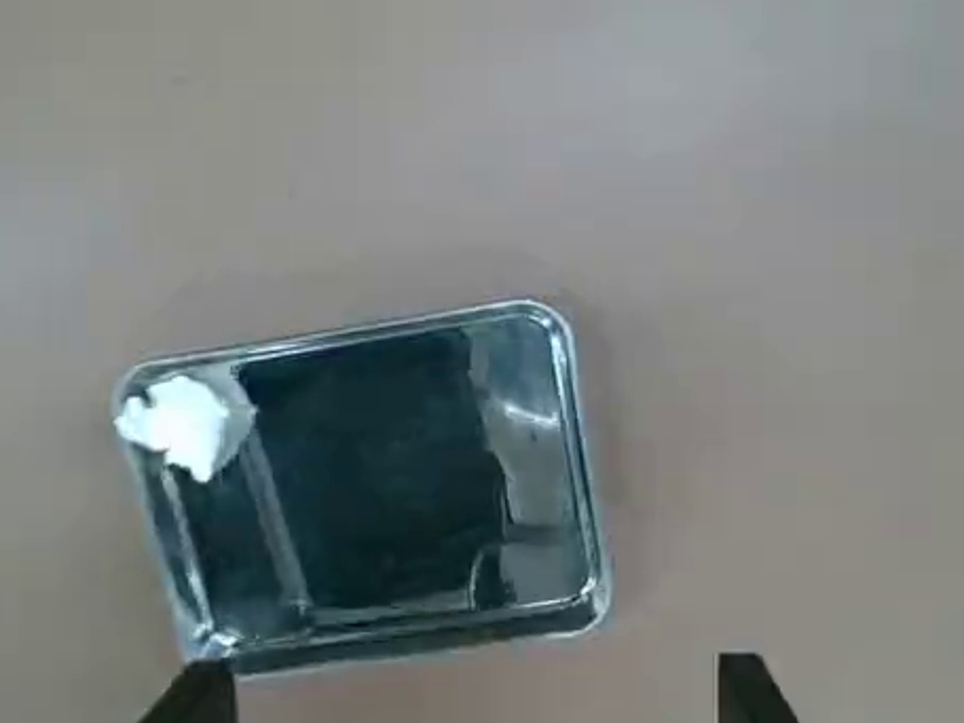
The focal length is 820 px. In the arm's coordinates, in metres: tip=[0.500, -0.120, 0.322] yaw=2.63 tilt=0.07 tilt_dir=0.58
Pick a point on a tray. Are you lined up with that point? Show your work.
Tray: at (366, 487)
Where the gripper would land: (534, 369)
Error right in the picture ≈ -0.099 m
Error up in the picture ≈ -0.071 m
Picture right, in the arm's axes = (cos(yaw), sin(yaw)) = (cos(2.63), sin(2.63)) = (-0.872, 0.490)
Picture up, in the arm's axes = (-sin(yaw), cos(yaw)) = (-0.490, -0.872)
Move = error right · picture right + error up · picture up = -0.099 · (-0.872, 0.490) + (-0.071) · (-0.490, -0.872) = (0.121, 0.013) m
Goal = tip + move = (0.500, -0.120) + (0.121, 0.013) = (0.621, -0.107) m
Distance to move = √(0.121² + 0.013²) = 0.122 m
Lined up (within 0.02 m)? 0.122 ≥ 0.02, so no
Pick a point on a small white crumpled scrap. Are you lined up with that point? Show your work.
Small white crumpled scrap: at (184, 423)
Where the gripper would land: (534, 369)
Error right in the picture ≈ -0.204 m
Error up in the picture ≈ -0.031 m
Picture right, in the arm's axes = (cos(yaw), sin(yaw)) = (cos(2.63), sin(2.63)) = (-0.872, 0.490)
Picture up, in the arm's axes = (-sin(yaw), cos(yaw)) = (-0.490, -0.872)
Move = error right · picture right + error up · picture up = -0.204 · (-0.872, 0.490) + (-0.031) · (-0.490, -0.872) = (0.193, -0.073) m
Goal = tip + move = (0.500, -0.120) + (0.193, -0.073) = (0.693, -0.193) m
Distance to move = √(0.193² + (-0.073)²) = 0.206 m
Lined up (within 0.02 m)? 0.206 ≥ 0.02, so no
